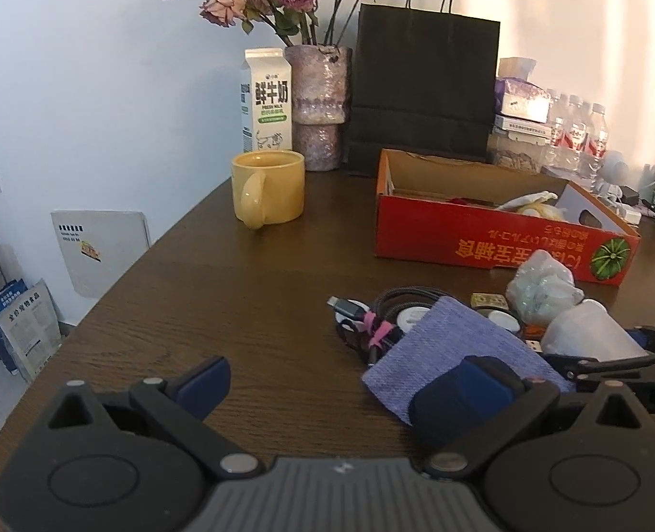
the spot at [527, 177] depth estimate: 20.1 inches
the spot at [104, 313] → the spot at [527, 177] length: 24.1 inches
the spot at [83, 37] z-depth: 25.5 inches
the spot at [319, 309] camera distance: 12.1 inches
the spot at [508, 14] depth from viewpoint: 21.1 inches
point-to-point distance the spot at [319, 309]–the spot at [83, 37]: 39.0 inches
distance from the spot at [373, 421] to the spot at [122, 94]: 36.7 inches
